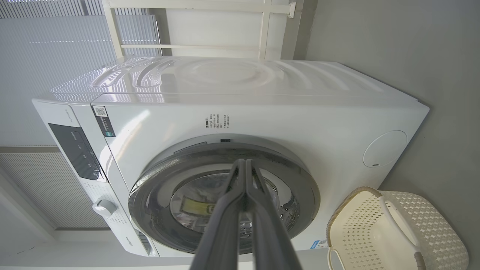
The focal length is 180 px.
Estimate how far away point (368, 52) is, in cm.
54.7
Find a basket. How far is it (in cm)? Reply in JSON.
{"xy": [374, 241], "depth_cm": 51.7}
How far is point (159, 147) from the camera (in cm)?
36.3
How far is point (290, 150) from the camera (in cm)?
38.6
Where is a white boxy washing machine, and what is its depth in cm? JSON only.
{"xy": [154, 121], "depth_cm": 33.6}
